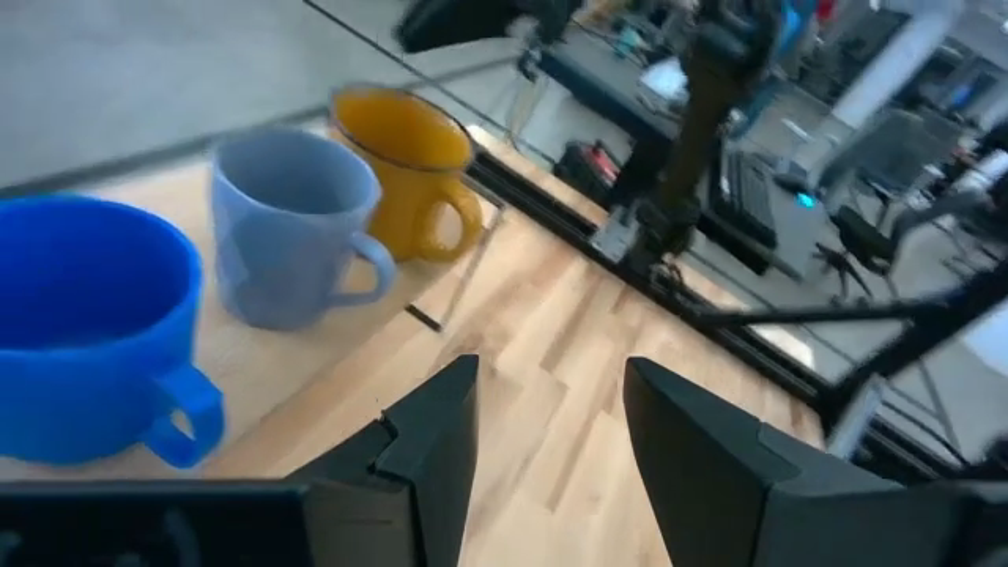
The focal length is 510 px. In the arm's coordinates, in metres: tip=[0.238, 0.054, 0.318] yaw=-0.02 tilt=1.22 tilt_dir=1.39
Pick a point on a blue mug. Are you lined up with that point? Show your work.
Blue mug: at (87, 333)
Spot straight below the gripper: below the image
Offset right in the image ≈ -0.158 m
Offset up in the image ≈ 0.092 m
Image right, in the arm's axes = (cos(yaw), sin(yaw)) = (cos(-0.02), sin(-0.02)) = (1.000, -0.020)
Image up, in the arm's axes = (-sin(yaw), cos(yaw)) = (0.020, 1.000)
Move = offset right × image right + offset up × image up = -0.158 × (1.000, -0.020) + 0.092 × (0.020, 1.000) = (-0.156, 0.095) m
Goal = tip + move = (0.238, 0.054) + (-0.156, 0.095) = (0.082, 0.149) m
Length of the move = √((-0.156)² + 0.095²) = 0.183 m
Lined up (within 0.02 m)? 0.183 ≥ 0.02, so no
